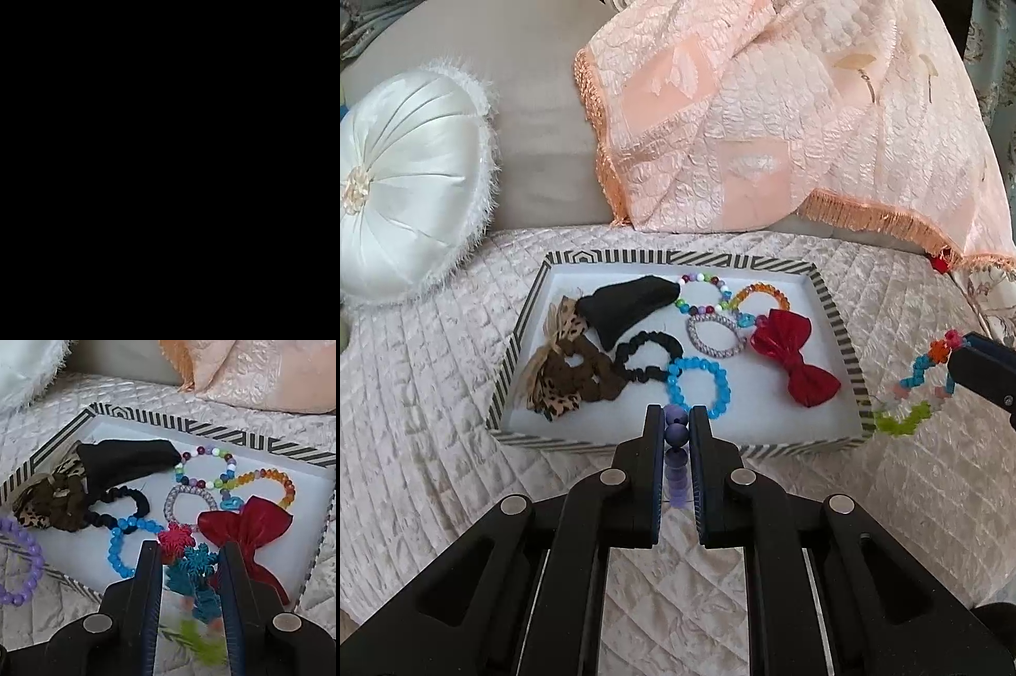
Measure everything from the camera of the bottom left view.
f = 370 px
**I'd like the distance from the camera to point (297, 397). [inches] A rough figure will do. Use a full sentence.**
Point (297, 397) appears at a camera distance of 16 in.

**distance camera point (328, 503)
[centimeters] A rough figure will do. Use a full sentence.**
Looking through the camera, point (328, 503) is about 31 cm away.

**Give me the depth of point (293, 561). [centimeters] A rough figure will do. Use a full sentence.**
Relative to the camera, point (293, 561) sits at a depth of 28 cm.

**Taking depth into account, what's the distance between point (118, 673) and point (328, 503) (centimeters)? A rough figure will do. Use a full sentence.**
A straight line from point (118, 673) to point (328, 503) would be 28 cm long.

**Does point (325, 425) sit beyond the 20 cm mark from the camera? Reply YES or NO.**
YES.

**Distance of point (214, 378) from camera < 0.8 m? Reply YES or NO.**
YES.

